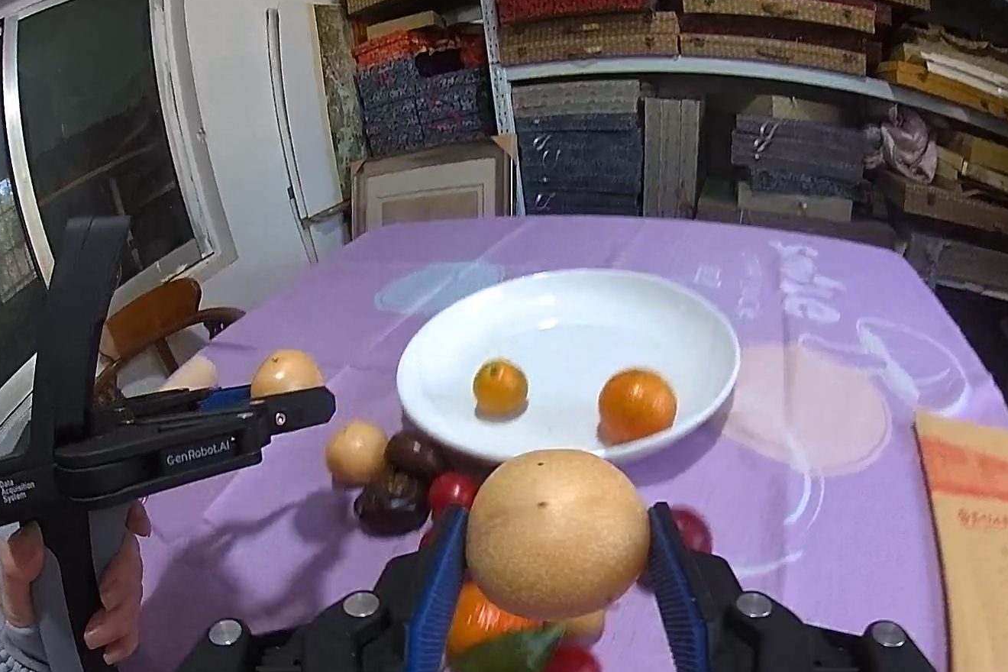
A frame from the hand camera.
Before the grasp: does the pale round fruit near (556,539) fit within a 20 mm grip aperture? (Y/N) N.
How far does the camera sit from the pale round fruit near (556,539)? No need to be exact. Close to 104 mm.
